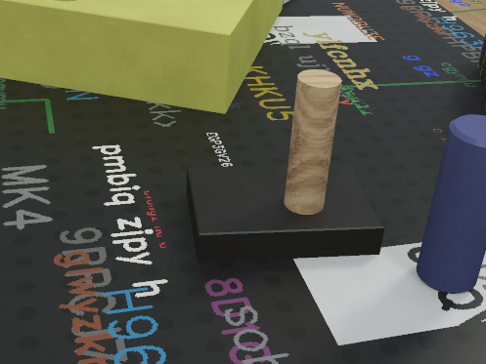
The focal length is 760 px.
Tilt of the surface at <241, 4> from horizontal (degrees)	0 deg
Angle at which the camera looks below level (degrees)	31 deg
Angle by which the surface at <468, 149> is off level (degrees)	90 deg
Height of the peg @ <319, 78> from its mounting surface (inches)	2.0 inches
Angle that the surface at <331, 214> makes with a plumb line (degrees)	90 deg
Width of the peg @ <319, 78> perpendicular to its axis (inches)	0.6 inches
